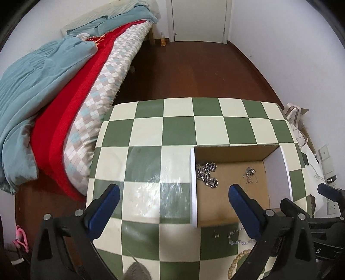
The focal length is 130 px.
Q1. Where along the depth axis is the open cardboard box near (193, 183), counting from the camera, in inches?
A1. 6.7 inches

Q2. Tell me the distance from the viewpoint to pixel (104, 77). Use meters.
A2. 0.416 meters

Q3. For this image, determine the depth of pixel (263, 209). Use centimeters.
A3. 19.9 centimeters

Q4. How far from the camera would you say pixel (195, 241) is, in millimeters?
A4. 188 millimeters

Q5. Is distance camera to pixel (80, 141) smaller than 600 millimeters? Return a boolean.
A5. true

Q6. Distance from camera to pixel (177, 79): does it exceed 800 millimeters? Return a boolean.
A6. true

